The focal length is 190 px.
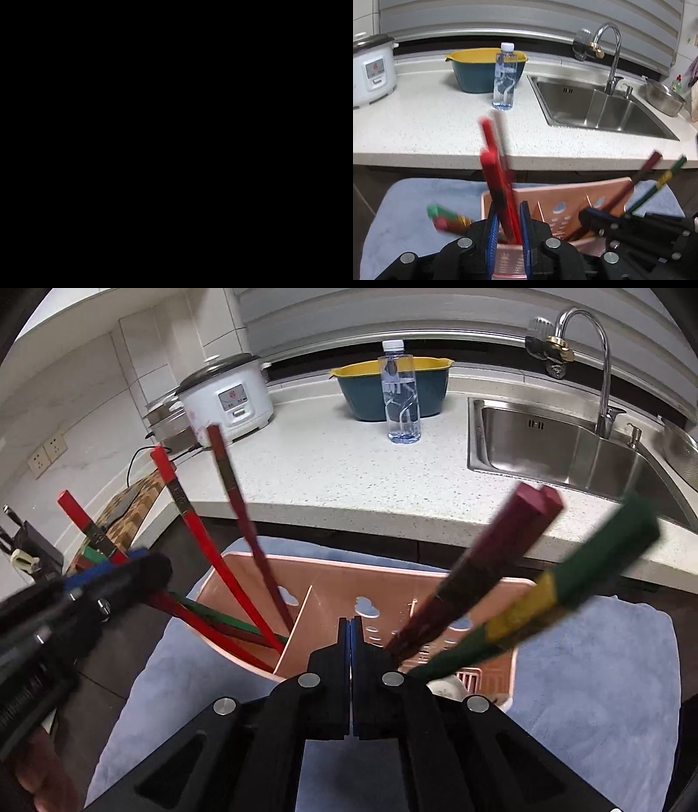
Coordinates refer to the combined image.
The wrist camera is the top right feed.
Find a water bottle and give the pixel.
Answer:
(506, 80)

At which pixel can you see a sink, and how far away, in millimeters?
[598,108], 878 millimeters

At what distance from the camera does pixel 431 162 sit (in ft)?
1.14

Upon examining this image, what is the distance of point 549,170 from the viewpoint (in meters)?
0.41

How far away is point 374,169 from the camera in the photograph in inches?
13.50

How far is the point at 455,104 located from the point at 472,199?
296 millimetres

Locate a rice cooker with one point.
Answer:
(365, 76)

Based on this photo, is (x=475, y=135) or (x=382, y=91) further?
(x=382, y=91)

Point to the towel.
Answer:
(410, 219)

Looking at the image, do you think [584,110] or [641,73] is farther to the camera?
[641,73]

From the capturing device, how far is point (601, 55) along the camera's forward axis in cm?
55.9

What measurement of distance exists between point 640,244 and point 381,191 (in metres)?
0.57

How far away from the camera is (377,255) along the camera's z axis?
0.20m

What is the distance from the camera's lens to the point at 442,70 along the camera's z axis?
2.498 feet

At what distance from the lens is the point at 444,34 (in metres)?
0.71

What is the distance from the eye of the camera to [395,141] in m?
0.35

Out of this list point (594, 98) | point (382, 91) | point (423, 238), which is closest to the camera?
point (423, 238)

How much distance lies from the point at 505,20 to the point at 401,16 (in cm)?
49.5

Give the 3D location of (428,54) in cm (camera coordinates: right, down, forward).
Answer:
(-45.7, -42.7, 76.6)

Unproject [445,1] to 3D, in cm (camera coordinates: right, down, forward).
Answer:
(-32.8, -62.6, 61.6)

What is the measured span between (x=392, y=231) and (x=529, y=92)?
56.9cm

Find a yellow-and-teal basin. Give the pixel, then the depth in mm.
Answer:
(481, 71), 517 mm
